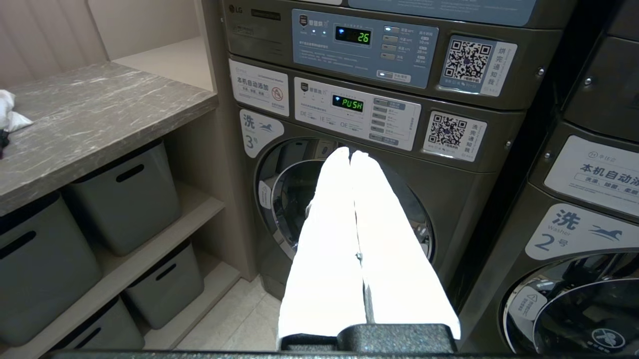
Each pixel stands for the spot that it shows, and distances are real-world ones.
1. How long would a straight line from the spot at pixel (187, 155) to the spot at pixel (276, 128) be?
19.0 inches
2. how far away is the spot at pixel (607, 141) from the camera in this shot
19.5 inches
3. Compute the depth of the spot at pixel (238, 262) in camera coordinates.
55.8 inches
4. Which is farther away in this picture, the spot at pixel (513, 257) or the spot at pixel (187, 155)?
The spot at pixel (187, 155)
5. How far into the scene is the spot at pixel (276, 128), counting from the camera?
32.6 inches
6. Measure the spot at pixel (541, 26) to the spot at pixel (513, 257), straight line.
18.0 inches
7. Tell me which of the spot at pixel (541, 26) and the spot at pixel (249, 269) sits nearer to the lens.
The spot at pixel (541, 26)
